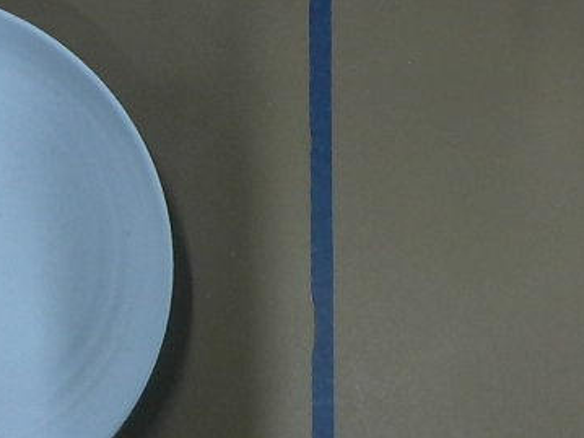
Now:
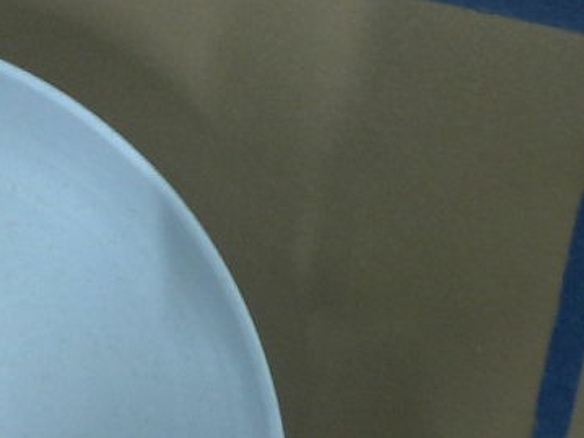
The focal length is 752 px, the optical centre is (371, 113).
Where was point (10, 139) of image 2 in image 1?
out of view
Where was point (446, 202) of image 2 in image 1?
[232, 22]
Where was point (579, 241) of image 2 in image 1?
[314, 27]
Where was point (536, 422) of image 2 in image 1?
[312, 136]
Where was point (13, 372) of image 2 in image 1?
[1, 179]
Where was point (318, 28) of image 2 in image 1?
out of view
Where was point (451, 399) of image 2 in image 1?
[261, 135]
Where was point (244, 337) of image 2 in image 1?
[123, 115]
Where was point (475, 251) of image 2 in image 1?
[255, 47]
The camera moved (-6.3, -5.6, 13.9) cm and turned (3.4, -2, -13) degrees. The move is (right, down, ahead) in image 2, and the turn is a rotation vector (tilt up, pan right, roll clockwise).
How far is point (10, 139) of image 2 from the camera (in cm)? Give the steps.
Same point in image 1: out of view, so can't triangulate
Depth by eye ≈ 19.3 cm
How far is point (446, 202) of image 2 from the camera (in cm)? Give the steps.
Same point in image 1: (232, 22)
Lens distortion: small
With the camera's turn undone = (232, 22) rotated by (-3.4, 2, 13) degrees = (278, 41)
Parallax in x = 278 − 446 = -168 px
Pixels from centre = 278 − 371 = -93 px
Depth = (focal length × move right − pixels from centre × move ahead) / parallax = (752 × (-6.3) − (-93) × 13.9) / (-168) = (-4737.6 − (-1292.7)) / (-168) = -3444.9 / (-168) = 20.5 cm
